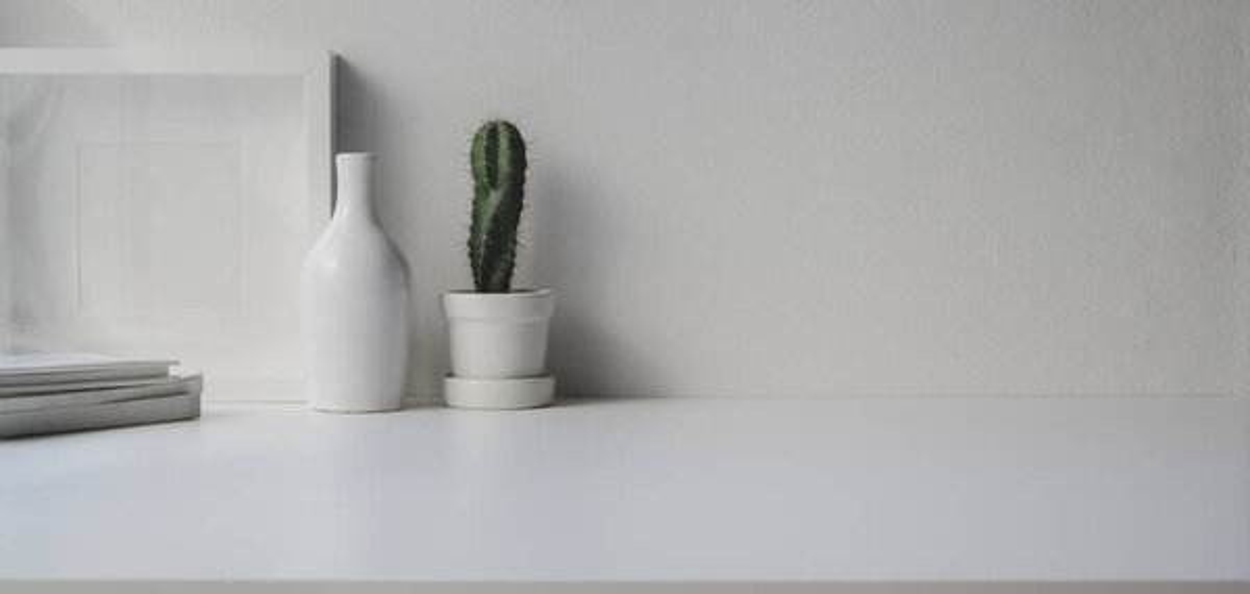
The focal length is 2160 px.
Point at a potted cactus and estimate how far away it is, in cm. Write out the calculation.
Location: (492, 299)
Edge pixels: (496, 121), (498, 407)
Apparent span = √((498 − 496)² + (407 − 121)²) = 286 px
True span ≈ 23.2 cm
Distance from the camera = focal length × true span / apparent span = 2160 × 23.2 / 286 = 175.2 cm
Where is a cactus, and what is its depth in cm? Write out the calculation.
Location: (496, 205)
Edge pixels: (490, 292), (501, 121)
Apparent span = √((501 − 490)² + (292 − 121)²) = 171 px
True span ≈ 13.9 cm
Distance from the camera = focal length × true span / apparent span = 2160 × 13.9 / 171 = 175.6 cm
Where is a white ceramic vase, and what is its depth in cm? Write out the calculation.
Location: (357, 303)
Edge pixels: (355, 153), (357, 411)
Apparent span = √((357 − 355)² + (411 − 153)²) = 258 px
True span ≈ 20.7 cm
Distance from the camera = focal length × true span / apparent span = 2160 × 20.7 / 258 = 173.3 cm
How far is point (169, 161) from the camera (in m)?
1.815
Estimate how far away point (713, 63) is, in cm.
183.7
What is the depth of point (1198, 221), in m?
1.845
